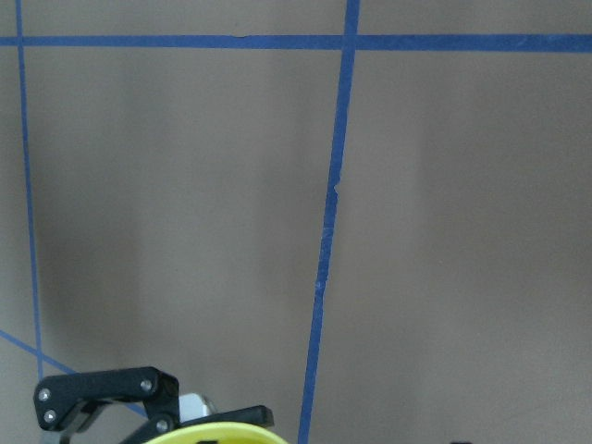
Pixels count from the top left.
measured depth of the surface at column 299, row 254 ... 0.35 m
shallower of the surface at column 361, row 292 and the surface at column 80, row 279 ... the surface at column 361, row 292
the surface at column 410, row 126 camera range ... 0.29 m
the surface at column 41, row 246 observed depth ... 0.53 m
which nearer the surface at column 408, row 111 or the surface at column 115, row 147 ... the surface at column 408, row 111
